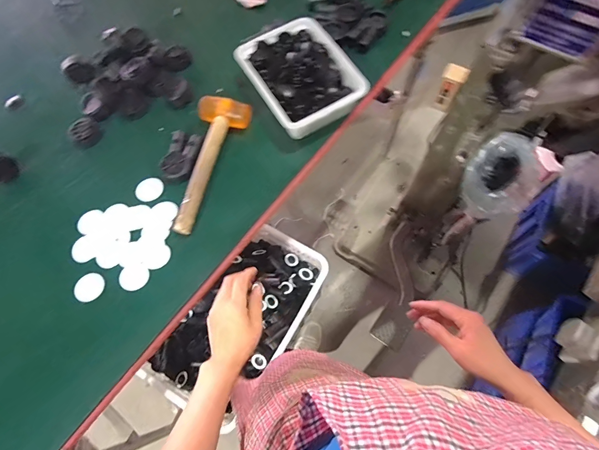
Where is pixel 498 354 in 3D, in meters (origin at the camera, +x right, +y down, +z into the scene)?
(0.251, 0.164, 0.426)

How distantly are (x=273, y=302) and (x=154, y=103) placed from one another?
0.690 m

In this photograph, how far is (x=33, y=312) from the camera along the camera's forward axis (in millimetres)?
564

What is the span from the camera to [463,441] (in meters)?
0.242

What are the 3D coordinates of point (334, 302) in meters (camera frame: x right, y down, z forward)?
(0.146, 0.327, 1.412)

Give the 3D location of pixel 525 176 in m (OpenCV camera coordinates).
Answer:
(0.462, -0.098, 0.702)

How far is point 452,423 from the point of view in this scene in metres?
0.261

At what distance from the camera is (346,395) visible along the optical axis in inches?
11.77

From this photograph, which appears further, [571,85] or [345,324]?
[345,324]

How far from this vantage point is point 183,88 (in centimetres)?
72.4

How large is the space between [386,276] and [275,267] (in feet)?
1.610

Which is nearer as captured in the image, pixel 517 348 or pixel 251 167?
pixel 251 167

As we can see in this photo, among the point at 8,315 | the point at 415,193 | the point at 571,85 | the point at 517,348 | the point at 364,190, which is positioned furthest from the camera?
the point at 364,190

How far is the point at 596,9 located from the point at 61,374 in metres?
0.819

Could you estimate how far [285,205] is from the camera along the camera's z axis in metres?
1.631

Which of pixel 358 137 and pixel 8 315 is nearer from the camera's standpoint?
pixel 8 315

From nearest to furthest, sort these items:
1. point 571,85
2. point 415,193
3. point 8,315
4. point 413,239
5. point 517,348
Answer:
point 571,85 → point 8,315 → point 517,348 → point 415,193 → point 413,239

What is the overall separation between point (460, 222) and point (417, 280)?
1.063 ft

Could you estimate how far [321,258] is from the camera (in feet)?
3.665

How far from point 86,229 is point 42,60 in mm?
478

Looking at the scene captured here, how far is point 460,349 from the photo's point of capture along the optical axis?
0.432 m

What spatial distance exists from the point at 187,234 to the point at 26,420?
37.9 cm

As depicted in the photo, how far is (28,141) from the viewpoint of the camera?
71.0 cm
